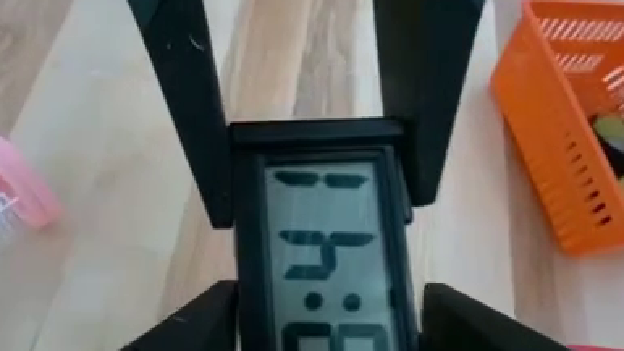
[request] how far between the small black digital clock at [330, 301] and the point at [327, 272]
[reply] 0.5 cm
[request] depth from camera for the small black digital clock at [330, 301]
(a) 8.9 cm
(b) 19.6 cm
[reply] a
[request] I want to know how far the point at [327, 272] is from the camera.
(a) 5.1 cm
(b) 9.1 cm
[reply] b
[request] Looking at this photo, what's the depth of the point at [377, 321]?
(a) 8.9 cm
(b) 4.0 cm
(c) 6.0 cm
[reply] a
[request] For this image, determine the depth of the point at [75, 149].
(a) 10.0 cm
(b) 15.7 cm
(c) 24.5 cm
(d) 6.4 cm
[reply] c
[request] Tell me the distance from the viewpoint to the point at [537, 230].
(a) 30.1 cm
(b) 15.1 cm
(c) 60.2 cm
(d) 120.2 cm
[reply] a
